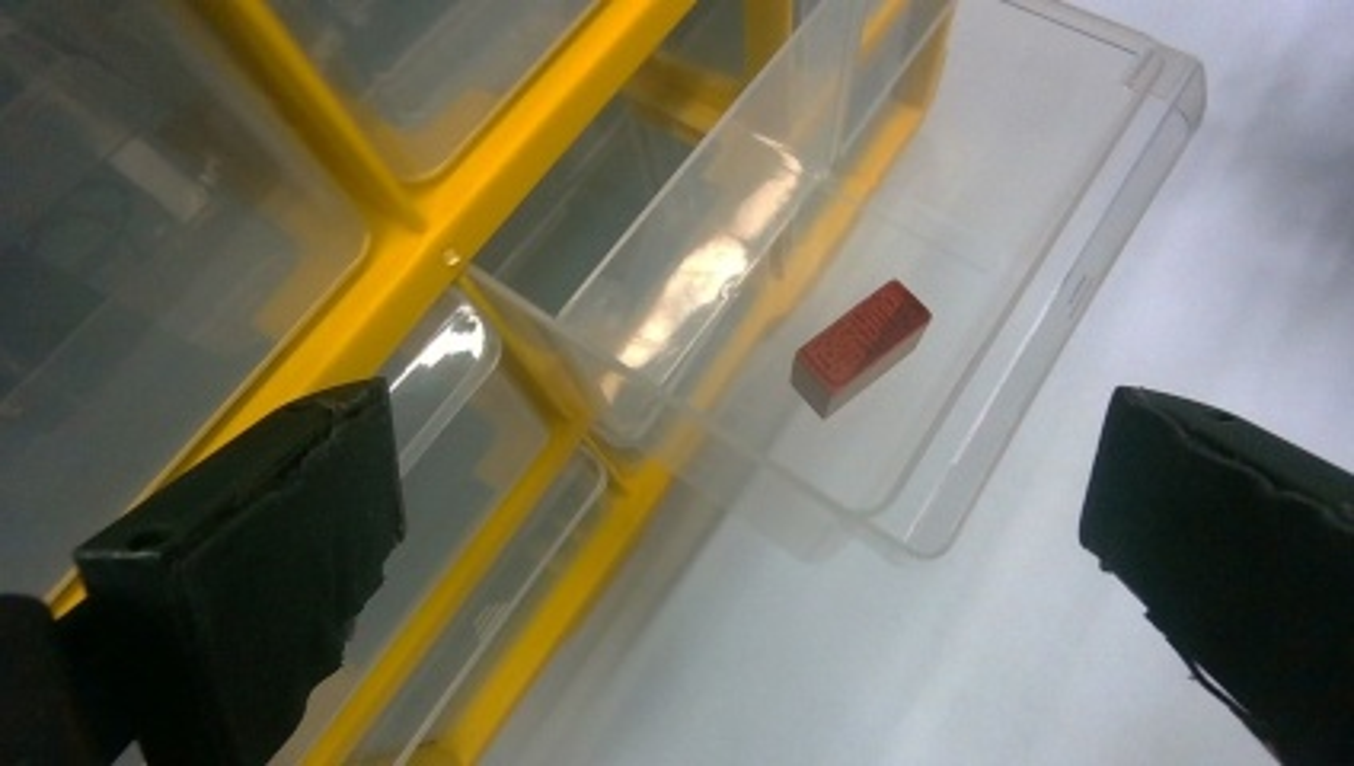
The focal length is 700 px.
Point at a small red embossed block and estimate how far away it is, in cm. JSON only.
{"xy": [863, 343], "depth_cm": 18.2}
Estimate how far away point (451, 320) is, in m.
0.135
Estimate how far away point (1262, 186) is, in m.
0.339
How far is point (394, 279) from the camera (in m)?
0.117
